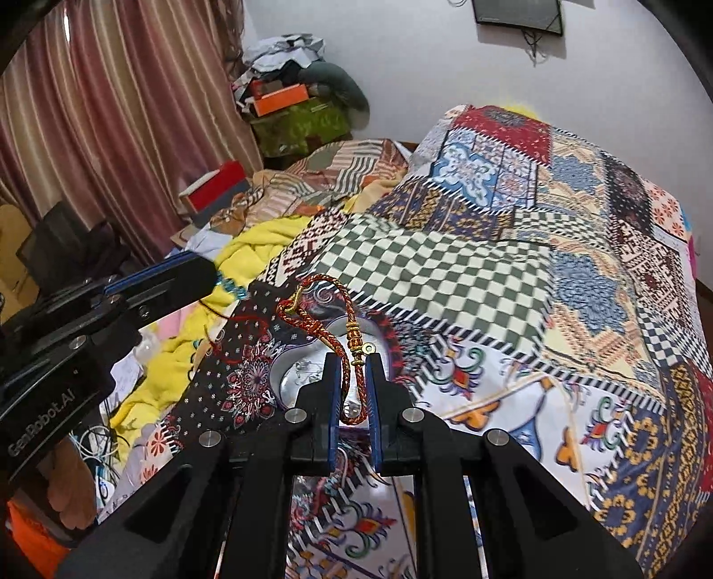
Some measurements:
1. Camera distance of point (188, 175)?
Roughly 53.2 in.
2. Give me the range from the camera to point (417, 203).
Roughly 17.2 in.
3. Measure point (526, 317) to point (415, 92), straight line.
Roughly 57.2 in.
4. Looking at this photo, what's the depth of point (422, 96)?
Roughly 44.8 in.
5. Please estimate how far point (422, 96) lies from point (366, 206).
Roughly 44.9 in.
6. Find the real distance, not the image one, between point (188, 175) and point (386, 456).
Roughly 70.1 in.
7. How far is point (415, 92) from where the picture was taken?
Roughly 44.8 in.
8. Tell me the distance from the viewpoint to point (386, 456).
Roughly 2.6 in.
